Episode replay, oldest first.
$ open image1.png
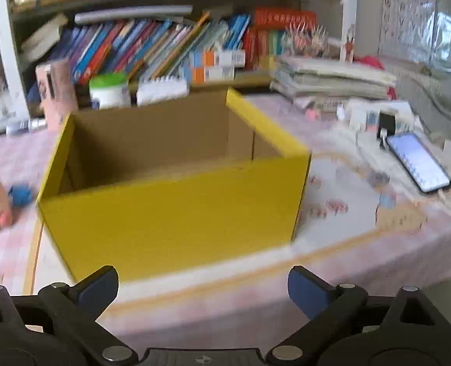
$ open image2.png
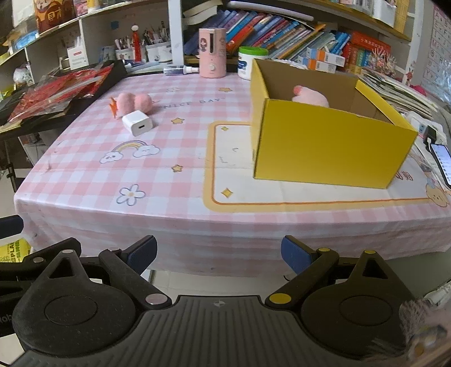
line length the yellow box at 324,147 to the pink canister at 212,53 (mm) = 486
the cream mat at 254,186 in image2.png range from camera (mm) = 283
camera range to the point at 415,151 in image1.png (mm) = 476
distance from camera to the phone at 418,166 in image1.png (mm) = 450
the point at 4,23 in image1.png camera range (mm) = 467
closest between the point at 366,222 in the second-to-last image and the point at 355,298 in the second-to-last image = point at 355,298 in the second-to-last image
